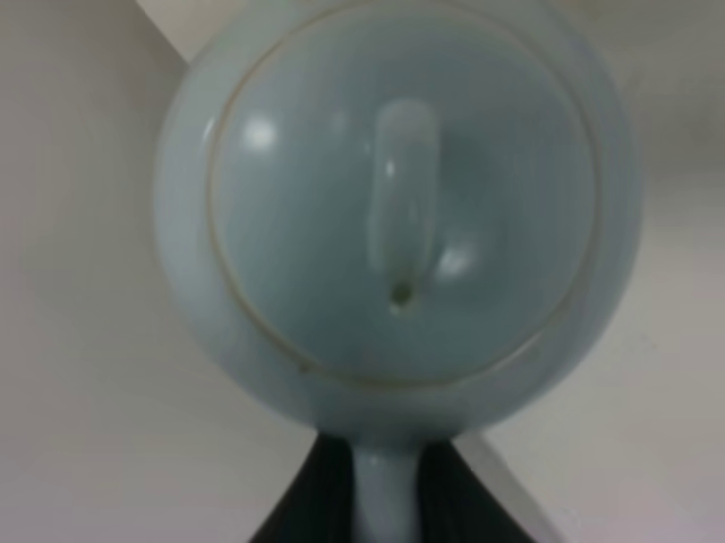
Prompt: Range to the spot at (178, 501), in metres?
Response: approximately 0.316 m

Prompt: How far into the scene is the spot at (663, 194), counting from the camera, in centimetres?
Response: approximately 18.7 cm

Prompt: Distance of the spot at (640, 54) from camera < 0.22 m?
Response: yes

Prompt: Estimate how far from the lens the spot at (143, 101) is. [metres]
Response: approximately 0.302 m

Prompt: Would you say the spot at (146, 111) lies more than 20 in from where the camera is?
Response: no

